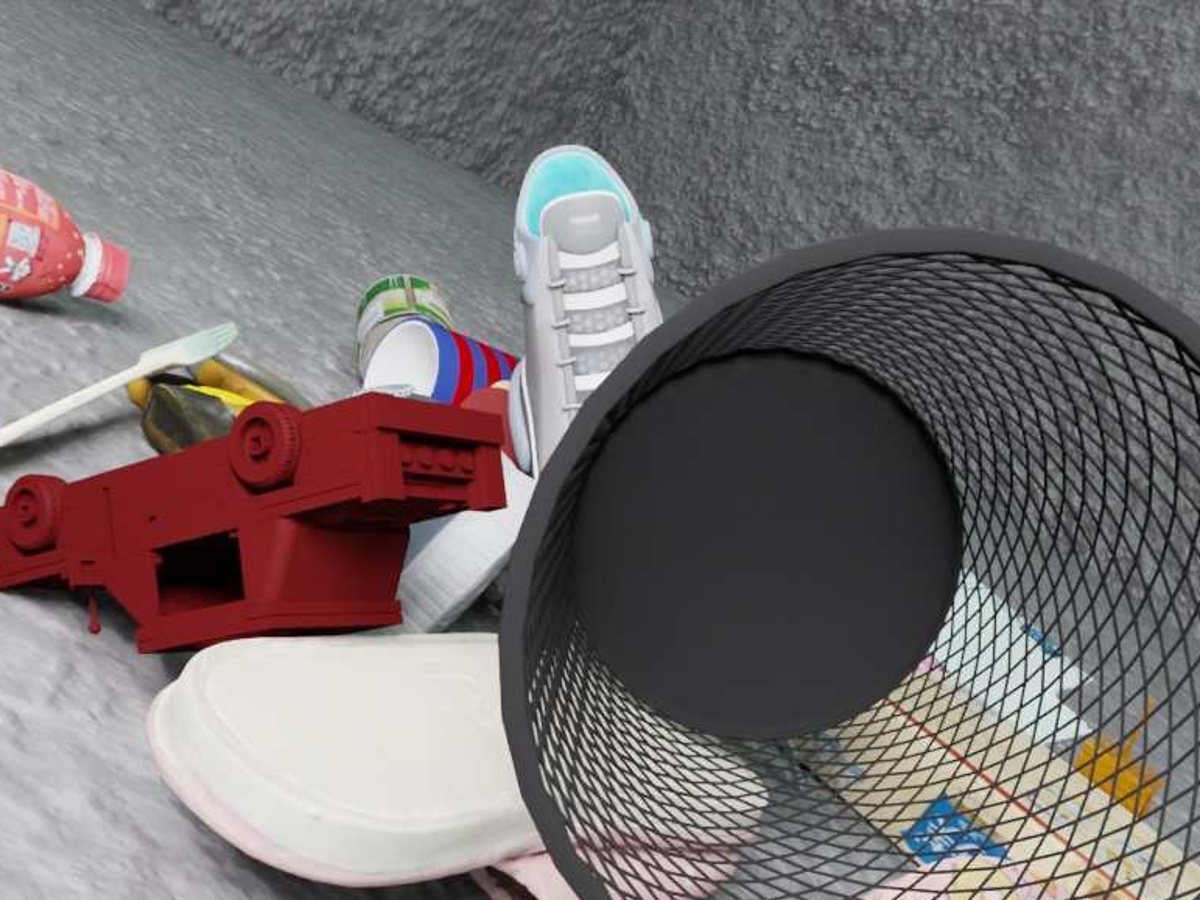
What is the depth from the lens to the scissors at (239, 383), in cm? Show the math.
Edge pixels: (128, 385), (513, 539)
Real size across the line of sight ≈ 21.2 cm
Size in pixels = √((513 - 128)² + (539 - 385)²) = 415 px
Focal length ≈ 1430 px
Distance from the camera = focal length × real size / size in pixels = 1430 × 21.2 / 415 = 73.1 cm
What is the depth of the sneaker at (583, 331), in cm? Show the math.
Edge pixels: (550, 147), (537, 476)
Real size across the line of sight ≈ 14.4 cm
Size in pixels = √((550 - 537)² + (476 - 147)²) = 329 px
Distance from the camera = focal length × real size / size in pixels = 1430 × 14.4 / 329 = 62.6 cm
